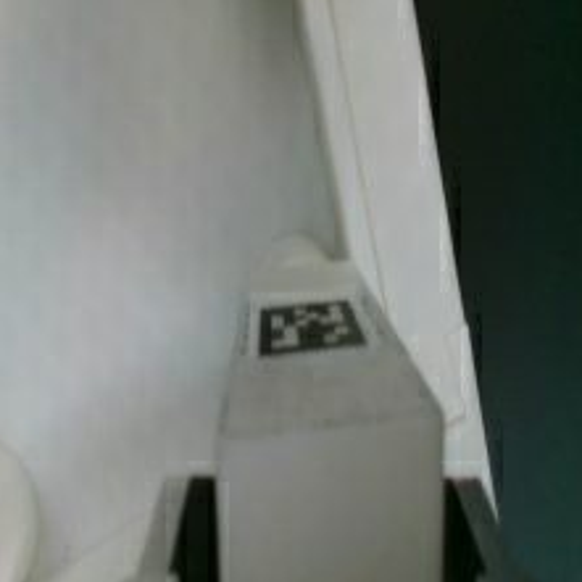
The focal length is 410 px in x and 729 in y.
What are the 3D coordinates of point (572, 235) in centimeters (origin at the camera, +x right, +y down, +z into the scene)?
(10.0, -1.1, 14.7)

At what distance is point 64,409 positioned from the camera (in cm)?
14.7

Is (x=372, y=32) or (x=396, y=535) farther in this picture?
(x=372, y=32)

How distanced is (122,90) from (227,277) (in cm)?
4.7

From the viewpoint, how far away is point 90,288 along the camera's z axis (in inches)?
5.59

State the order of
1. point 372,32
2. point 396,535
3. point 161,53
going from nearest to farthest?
point 396,535, point 372,32, point 161,53

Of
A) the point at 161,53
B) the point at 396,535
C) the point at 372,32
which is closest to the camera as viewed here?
the point at 396,535

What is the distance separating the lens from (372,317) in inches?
3.17

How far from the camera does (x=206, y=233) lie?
0.465 feet

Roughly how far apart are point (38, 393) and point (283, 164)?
0.096 m

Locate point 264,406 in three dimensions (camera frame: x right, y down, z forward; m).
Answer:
(-0.004, 0.010, 0.061)

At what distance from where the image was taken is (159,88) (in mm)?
135

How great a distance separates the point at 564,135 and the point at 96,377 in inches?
6.65

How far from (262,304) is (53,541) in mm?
111

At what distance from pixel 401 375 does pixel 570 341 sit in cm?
12.0

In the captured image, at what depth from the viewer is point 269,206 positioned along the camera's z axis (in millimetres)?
141

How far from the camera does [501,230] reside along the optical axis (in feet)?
0.478

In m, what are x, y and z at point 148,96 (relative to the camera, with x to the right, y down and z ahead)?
(-0.046, -0.035, 0.135)

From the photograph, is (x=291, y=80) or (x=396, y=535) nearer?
(x=396, y=535)

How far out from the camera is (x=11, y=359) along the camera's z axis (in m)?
0.144

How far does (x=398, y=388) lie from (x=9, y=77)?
13.4 cm

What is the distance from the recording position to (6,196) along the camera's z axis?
0.448ft

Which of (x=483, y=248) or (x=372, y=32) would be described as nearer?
(x=372, y=32)
